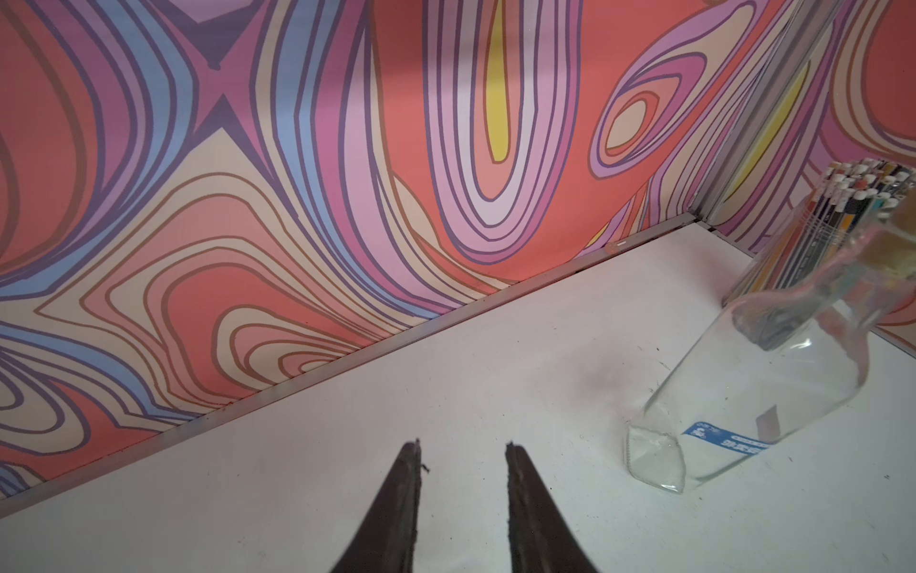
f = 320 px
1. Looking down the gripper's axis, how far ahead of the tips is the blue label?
It's 8.4 cm.
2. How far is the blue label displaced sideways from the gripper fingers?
My estimate is 17.8 cm right.
